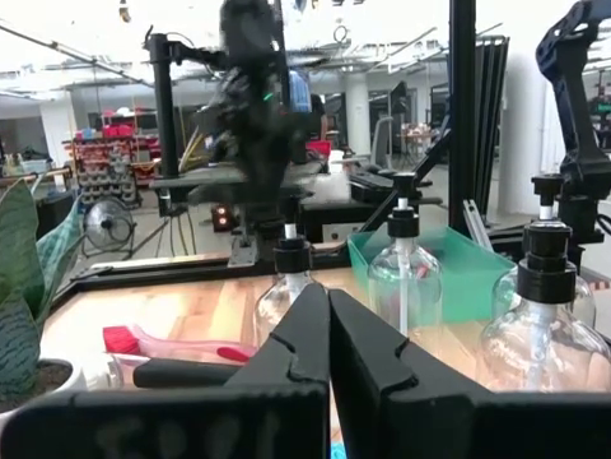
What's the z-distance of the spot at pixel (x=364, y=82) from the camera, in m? 4.299
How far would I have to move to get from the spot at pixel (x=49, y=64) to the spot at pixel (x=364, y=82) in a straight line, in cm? 332.5
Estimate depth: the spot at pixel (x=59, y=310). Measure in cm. 71.8
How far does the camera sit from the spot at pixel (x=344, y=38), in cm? 424.1
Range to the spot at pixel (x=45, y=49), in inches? 164.7
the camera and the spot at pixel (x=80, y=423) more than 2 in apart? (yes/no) No.
